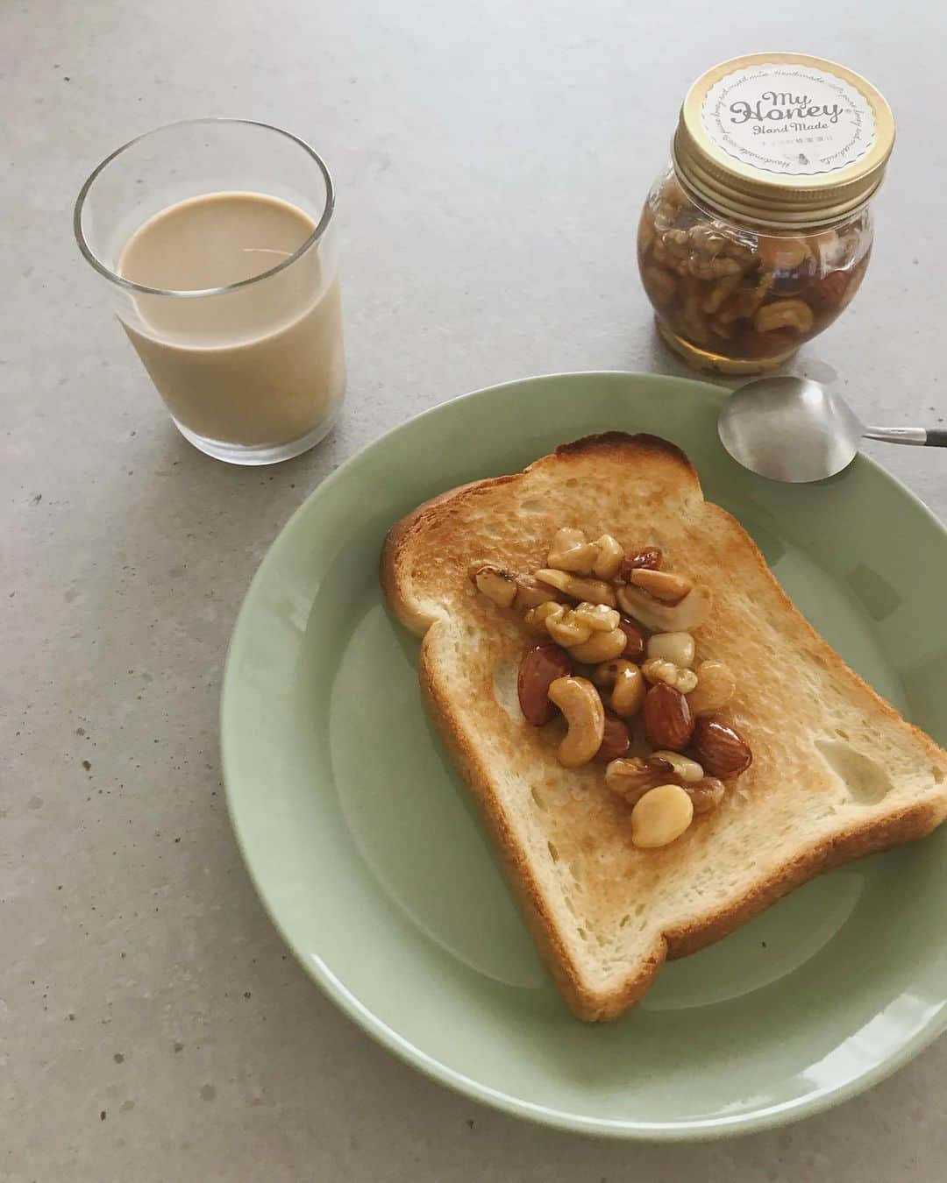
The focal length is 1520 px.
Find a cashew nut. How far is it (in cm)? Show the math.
Location: (666, 612)
Edge pixels: (618, 605), (709, 612)
Size in pixels = √((709 − 618)² + (612 − 605)²) = 91 px
Physical size ≈ 2.5 cm
Depth = focal length × physical size / size in pixels = 1520 × 2.5 / 91 = 41.8 cm
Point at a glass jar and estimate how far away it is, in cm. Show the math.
Location: (764, 209)
Edge pixels: (704, 368), (818, 60)
Size in pixels = √((818 − 704)² + (368 − 60)²) = 328 px
Physical size ≈ 9.1 cm
Depth = focal length × physical size / size in pixels = 1520 × 9.1 / 328 = 42.2 cm
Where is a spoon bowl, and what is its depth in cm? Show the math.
Location: (790, 429)
Edge pixels: (720, 416), (858, 442)
Size in pixels = √((858 − 720)² + (442 − 416)²) = 140 px
Physical size ≈ 4.1 cm
Depth = focal length × physical size / size in pixels = 1520 × 4.1 / 140 = 44.5 cm
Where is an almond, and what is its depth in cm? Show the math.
Location: (540, 682)
Edge pixels: (530, 722), (550, 645)
Size in pixels = √((550 − 530)² + (722 − 645)²) = 80 px
Physical size ≈ 2.1 cm
Depth = focal length × physical size / size in pixels = 1520 × 2.1 / 80 = 39.9 cm
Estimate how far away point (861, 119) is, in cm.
41.1
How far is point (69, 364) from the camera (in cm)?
48.4
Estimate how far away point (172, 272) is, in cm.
42.6
